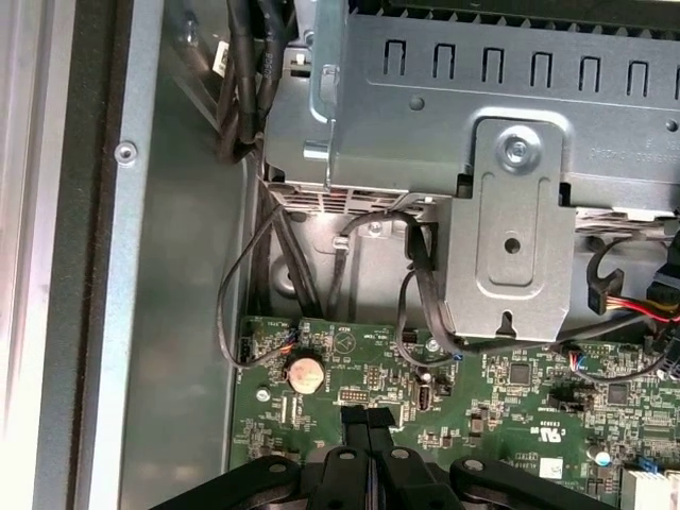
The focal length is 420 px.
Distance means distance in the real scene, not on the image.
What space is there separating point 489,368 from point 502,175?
0.416 feet

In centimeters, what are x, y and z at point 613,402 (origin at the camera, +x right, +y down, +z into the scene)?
(15.9, 8.2, 24.1)

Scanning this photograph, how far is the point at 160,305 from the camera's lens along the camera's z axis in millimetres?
134

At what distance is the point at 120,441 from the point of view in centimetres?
9.2

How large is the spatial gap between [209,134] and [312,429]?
168mm

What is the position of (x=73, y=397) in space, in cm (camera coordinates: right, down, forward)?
(-5.8, 3.0, 9.0)

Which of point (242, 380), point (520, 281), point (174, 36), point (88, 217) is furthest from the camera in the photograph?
point (242, 380)

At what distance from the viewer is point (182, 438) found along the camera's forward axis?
164 mm

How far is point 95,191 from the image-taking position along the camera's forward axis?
0.299 ft

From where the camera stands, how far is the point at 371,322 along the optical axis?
0.838ft

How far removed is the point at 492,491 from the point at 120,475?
0.281 ft

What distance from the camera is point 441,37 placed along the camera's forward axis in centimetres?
16.1

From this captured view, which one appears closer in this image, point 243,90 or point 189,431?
point 243,90

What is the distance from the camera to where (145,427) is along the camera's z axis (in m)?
0.13

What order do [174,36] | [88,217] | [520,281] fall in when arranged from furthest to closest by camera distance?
[520,281] → [174,36] → [88,217]

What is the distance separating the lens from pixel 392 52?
0.16 metres

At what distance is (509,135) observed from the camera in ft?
0.53

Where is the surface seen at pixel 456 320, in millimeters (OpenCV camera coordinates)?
(44, 23, 159)

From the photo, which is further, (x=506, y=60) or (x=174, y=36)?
(x=506, y=60)

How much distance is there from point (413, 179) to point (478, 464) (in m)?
0.10

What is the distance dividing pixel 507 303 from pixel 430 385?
3.67 inches

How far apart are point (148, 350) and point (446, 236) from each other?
0.366 feet

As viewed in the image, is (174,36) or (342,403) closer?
(174,36)
